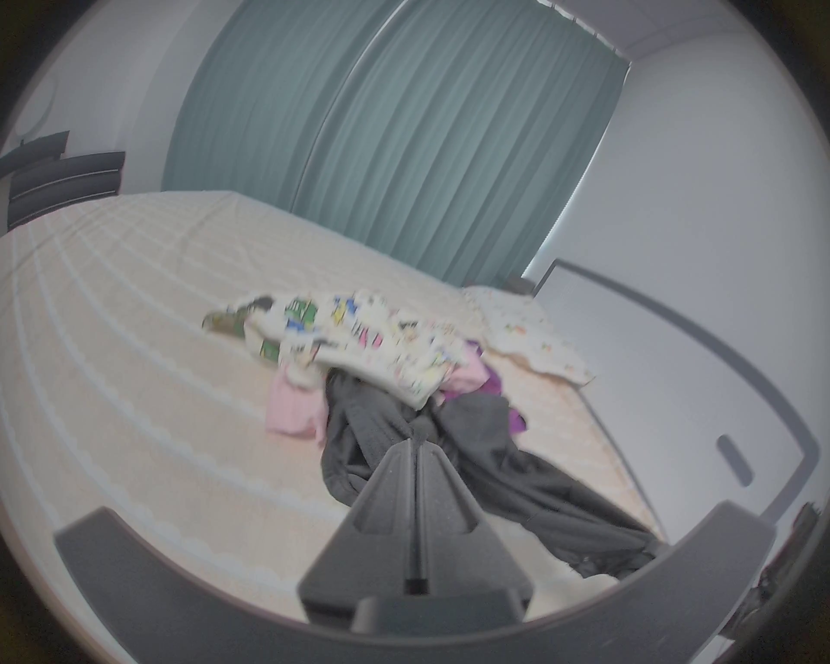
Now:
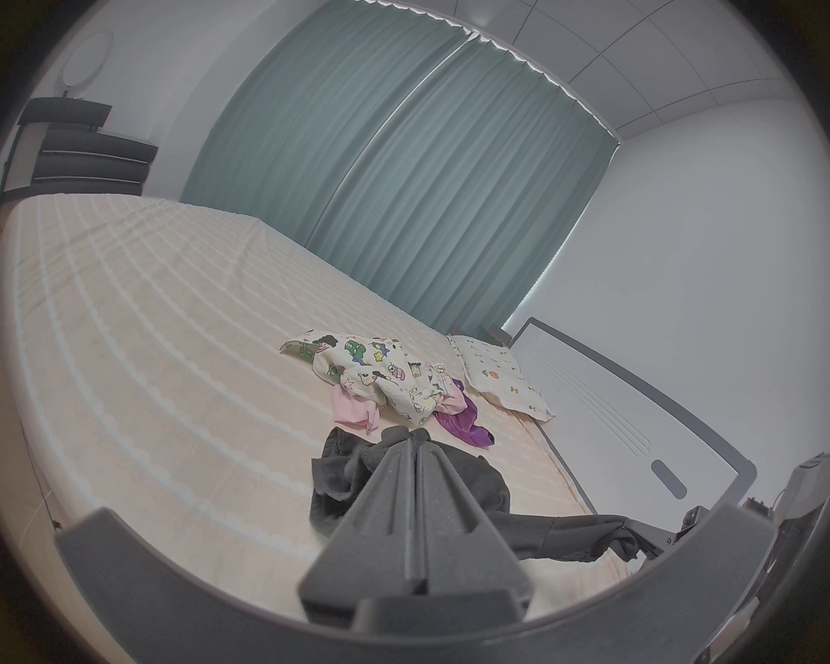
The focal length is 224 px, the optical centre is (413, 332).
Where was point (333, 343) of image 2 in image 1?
[268, 305]
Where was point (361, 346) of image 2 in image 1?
[313, 305]
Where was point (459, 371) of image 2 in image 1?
[476, 328]
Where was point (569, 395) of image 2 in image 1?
[613, 350]
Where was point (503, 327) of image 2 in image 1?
[524, 274]
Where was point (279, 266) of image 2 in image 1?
[242, 231]
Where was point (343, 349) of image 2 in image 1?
[281, 313]
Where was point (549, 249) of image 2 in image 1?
[568, 181]
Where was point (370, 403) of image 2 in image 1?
[318, 396]
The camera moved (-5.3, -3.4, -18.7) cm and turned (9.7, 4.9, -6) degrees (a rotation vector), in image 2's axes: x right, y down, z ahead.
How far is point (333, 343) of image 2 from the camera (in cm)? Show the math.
Match in image 1: (268, 305)
Lens distortion: too large to triangulate
Depth ≈ 44.6 cm
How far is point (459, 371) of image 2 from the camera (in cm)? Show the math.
Match in image 1: (476, 328)
Lens distortion: small
Without the rotation = (476, 328) rotated by (-9.7, -4.9, 6) degrees = (455, 371)
Parallax in x = 455 − 459 = -4 px, too small to triangulate
Depth ≈ 99.2 cm
